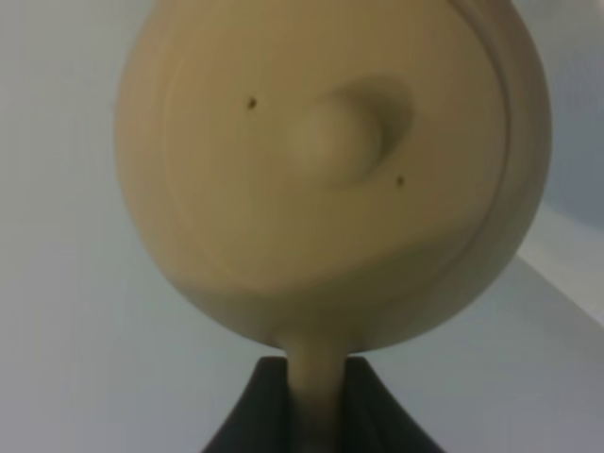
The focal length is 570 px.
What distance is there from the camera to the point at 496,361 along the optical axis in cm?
28.1

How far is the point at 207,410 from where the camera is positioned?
1.032 ft

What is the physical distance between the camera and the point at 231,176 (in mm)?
92

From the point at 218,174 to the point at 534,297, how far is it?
224 millimetres

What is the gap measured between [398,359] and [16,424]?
204 millimetres

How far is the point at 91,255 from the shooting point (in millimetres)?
296

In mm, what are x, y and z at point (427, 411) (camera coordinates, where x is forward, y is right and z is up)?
(285, 63, -93)

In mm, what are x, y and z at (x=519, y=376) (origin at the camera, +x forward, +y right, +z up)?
(281, 106, -74)

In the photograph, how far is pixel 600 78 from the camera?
6.38 inches

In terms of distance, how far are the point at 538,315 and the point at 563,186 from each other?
89 mm

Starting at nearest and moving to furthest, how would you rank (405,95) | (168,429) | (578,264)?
(405,95), (578,264), (168,429)

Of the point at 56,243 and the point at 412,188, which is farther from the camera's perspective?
the point at 56,243

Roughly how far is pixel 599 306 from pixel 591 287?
12mm

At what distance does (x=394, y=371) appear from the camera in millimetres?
283

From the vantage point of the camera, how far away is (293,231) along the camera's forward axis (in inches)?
3.60

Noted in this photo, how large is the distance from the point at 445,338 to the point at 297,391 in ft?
0.657

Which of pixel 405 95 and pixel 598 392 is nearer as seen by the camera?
pixel 405 95

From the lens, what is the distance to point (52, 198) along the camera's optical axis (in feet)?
0.946

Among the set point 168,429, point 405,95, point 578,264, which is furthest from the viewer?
point 168,429

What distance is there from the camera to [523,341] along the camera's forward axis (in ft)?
0.912

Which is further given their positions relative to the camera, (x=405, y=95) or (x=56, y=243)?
(x=56, y=243)

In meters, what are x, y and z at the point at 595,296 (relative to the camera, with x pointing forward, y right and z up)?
(0.244, 0.124, -0.031)

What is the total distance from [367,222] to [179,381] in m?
0.251
